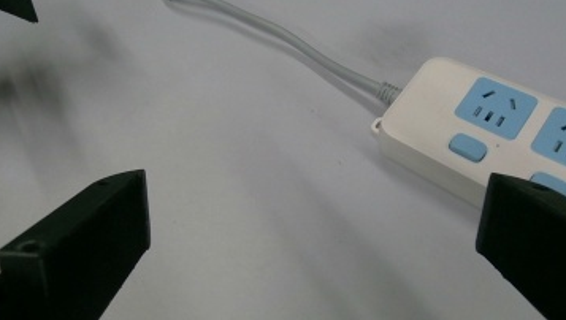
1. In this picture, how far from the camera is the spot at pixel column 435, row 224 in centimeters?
20.0
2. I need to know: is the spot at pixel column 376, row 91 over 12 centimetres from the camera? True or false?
true
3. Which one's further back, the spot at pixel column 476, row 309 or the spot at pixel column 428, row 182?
spot at pixel column 428, row 182
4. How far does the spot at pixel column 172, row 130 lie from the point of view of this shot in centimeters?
27.1
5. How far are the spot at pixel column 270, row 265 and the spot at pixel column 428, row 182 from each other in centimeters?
10.9
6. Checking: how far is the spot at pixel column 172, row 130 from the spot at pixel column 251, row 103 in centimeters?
6.7
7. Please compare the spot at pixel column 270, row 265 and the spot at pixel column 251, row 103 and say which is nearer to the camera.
spot at pixel column 270, row 265
